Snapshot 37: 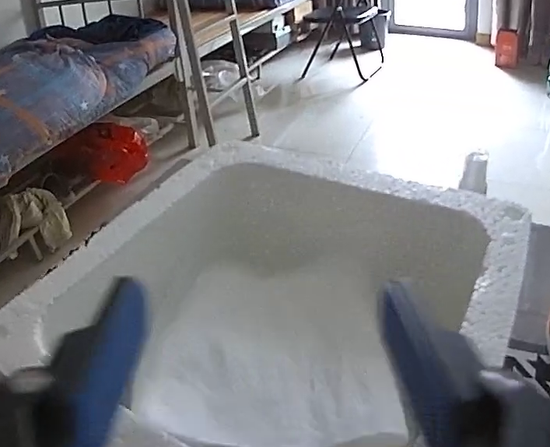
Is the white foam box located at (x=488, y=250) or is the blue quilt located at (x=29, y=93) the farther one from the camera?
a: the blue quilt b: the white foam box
a
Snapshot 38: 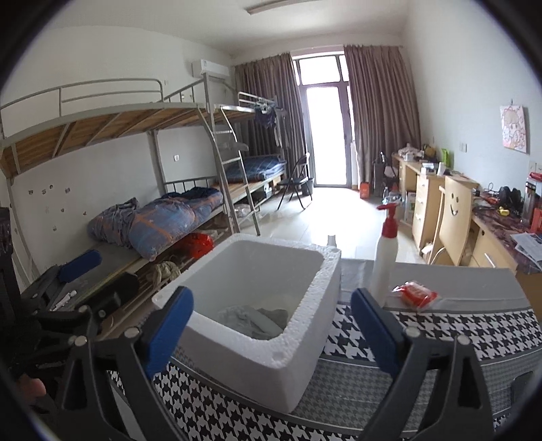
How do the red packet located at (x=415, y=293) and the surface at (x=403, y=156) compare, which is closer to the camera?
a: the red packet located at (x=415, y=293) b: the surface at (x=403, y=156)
a
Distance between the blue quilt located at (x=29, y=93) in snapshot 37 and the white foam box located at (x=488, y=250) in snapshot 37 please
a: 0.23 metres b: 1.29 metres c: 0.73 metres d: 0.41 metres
b
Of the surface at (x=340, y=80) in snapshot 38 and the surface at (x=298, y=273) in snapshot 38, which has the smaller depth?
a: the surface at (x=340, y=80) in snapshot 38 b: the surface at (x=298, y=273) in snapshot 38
b
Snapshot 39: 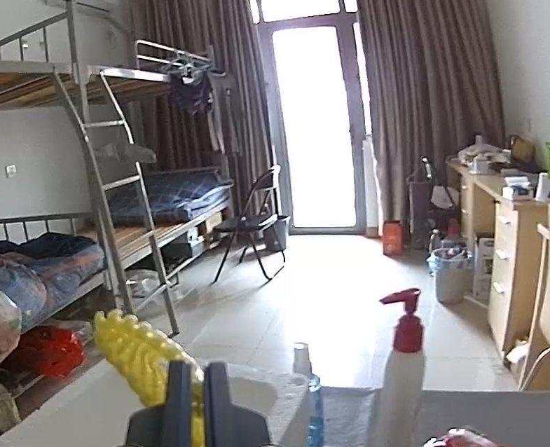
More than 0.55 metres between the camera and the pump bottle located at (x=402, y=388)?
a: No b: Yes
a
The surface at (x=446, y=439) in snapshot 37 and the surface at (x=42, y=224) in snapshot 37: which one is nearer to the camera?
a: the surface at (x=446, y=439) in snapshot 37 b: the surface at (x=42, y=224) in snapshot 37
a
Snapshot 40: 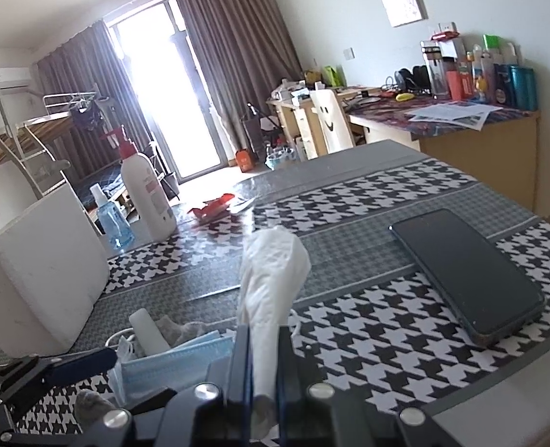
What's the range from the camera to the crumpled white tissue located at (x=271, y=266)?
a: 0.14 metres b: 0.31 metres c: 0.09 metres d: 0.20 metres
a
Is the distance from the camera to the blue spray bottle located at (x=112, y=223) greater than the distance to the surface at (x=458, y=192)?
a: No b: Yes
b
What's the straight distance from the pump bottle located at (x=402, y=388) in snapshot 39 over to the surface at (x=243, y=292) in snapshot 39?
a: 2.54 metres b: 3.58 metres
a
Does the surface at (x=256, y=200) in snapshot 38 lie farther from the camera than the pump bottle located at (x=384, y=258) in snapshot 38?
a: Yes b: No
a
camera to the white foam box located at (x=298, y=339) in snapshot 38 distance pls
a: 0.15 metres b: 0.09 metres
a
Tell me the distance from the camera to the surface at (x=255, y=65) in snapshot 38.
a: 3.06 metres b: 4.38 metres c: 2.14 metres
a
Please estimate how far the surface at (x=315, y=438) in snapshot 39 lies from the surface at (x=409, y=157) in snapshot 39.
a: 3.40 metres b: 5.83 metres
a
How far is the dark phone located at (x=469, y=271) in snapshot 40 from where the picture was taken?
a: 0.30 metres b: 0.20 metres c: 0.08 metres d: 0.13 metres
b
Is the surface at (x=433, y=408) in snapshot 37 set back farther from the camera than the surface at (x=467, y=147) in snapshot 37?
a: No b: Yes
a
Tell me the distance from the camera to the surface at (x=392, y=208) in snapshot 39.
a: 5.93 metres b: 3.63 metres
b
